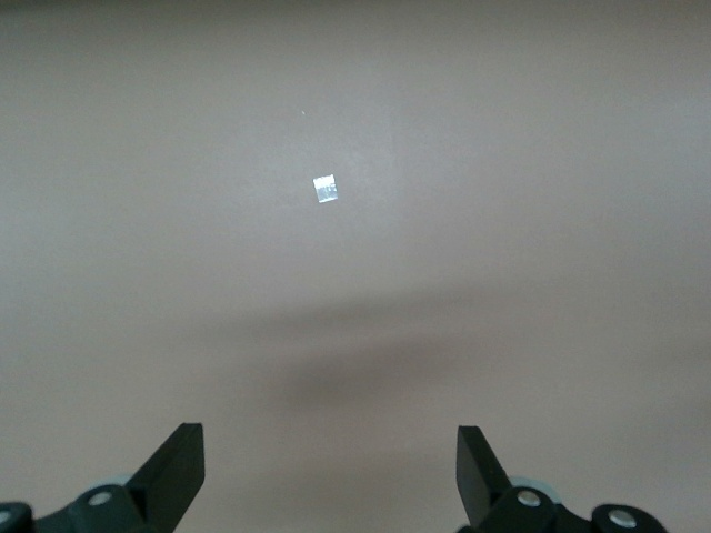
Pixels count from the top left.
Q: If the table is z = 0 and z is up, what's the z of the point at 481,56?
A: Around 0 centimetres.
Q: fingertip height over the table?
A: Around 39 centimetres.
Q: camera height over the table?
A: Around 54 centimetres.
